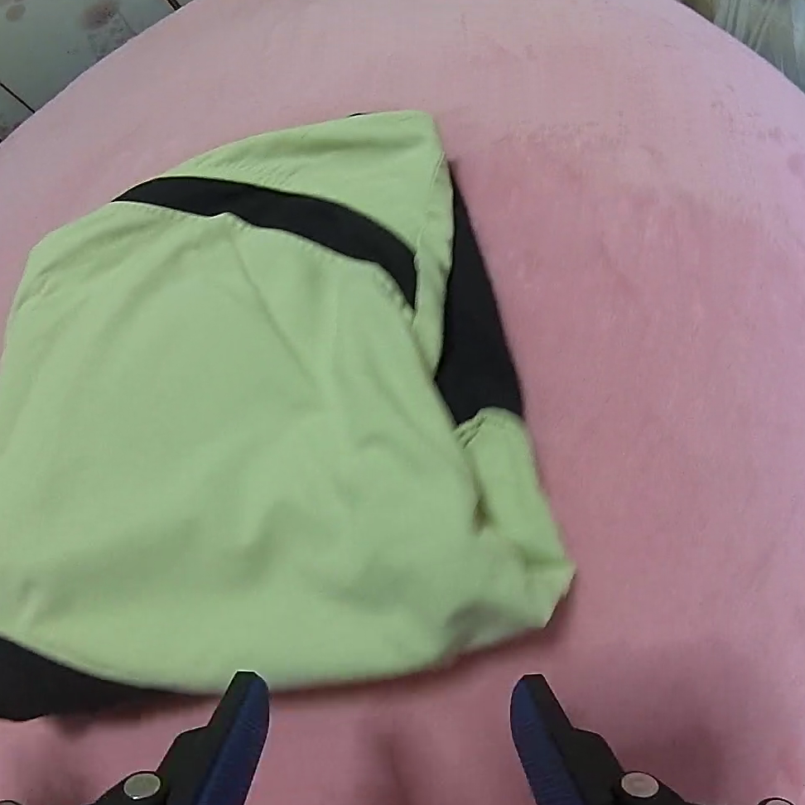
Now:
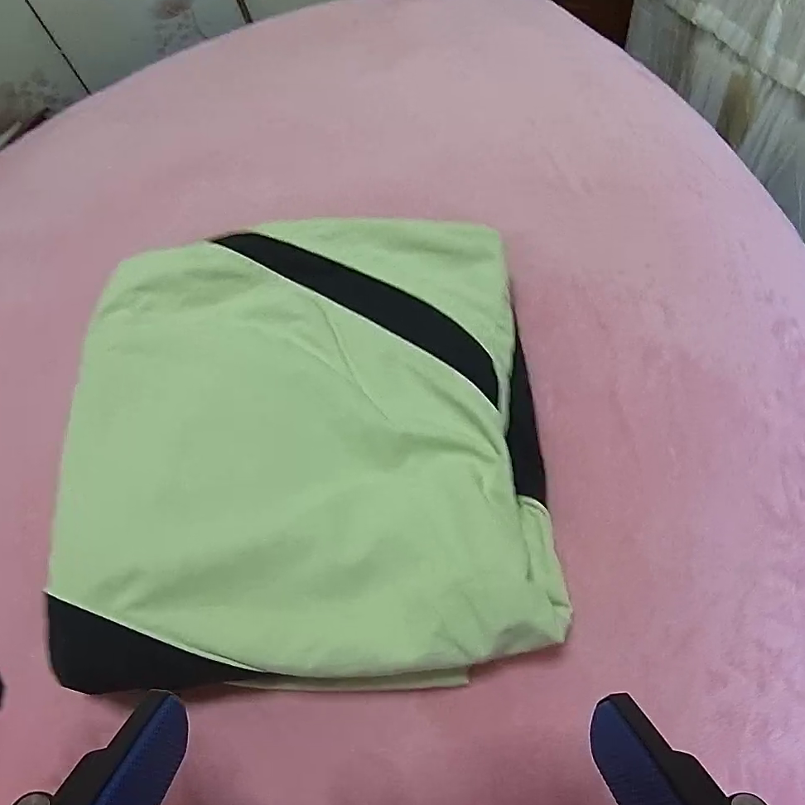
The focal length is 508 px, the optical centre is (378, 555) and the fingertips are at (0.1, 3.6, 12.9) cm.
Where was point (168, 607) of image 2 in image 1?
[63, 621]
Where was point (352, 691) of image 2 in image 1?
[283, 700]
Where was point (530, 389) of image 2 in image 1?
[485, 268]
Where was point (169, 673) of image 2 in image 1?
[75, 695]
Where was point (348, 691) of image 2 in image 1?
[279, 696]
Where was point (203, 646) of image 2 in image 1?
[96, 662]
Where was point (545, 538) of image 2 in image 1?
[516, 453]
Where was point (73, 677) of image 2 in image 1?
[8, 707]
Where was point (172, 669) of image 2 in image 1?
[75, 690]
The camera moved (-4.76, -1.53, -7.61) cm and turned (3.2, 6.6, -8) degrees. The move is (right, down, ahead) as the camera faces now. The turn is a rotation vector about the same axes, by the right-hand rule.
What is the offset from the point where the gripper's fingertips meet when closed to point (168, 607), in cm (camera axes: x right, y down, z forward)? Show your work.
In image 1: (63, 621)
Lens distortion: too large to triangulate
Depth ~ 27.4 cm
Right of the camera ~ -12.1 cm
Down from the camera ~ 3.0 cm
Offset = (right, down, depth) - fingertips = (-12.1, 3.0, 27.4) - (0.1, 3.6, 12.9) = (-12.2, -0.6, 14.5) cm
Would the fingertips close on that exact spot? no
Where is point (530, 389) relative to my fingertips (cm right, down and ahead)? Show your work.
In image 1: (485, 268)
Lens distortion: too large to triangulate
Depth ~ 28.8 cm
Right of the camera ~ 9.2 cm
Down from the camera ~ -10.1 cm
Offset = (right, down, depth) - fingertips = (9.2, -10.1, 28.8) - (0.1, 3.6, 12.9) = (9.1, -13.7, 15.9) cm
Would the fingertips close on that exact spot? no
